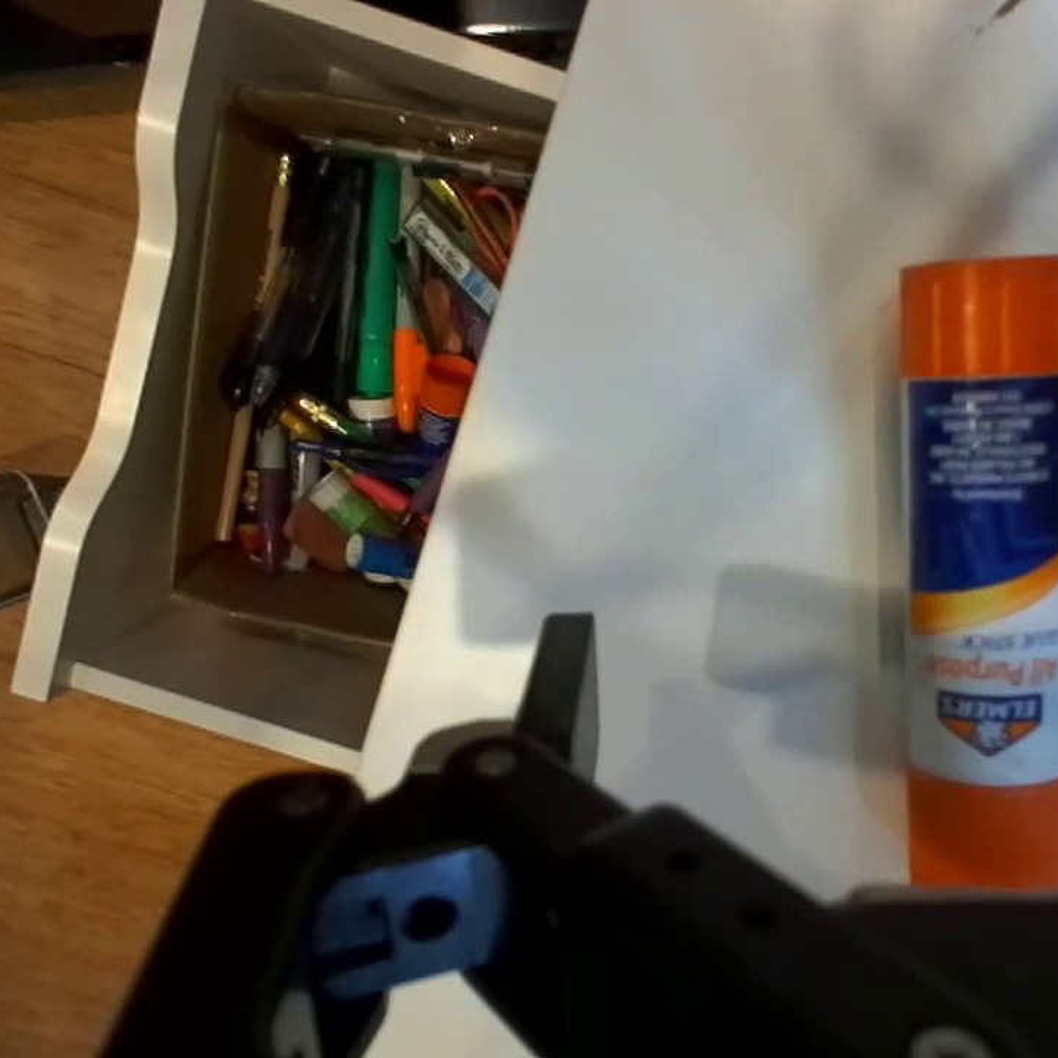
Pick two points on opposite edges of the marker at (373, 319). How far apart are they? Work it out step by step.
Real size ≈ 13.0 cm
Endpoints: (370, 426), (379, 160)
Size in pixels = sqrt((379 - 370)^2 + (426 - 160)^2) = 266 px
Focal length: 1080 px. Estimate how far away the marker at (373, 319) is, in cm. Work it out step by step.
Depth = focal length * real size / size in pixels = 1080 * 13.0 / 266 = 52.8 cm
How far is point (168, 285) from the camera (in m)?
0.471
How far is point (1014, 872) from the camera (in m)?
0.171
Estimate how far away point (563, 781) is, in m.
0.112
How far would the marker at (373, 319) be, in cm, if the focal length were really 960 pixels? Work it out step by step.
Depth = focal length * real size / size in pixels = 960 * 13.0 / 266 = 46.9 cm
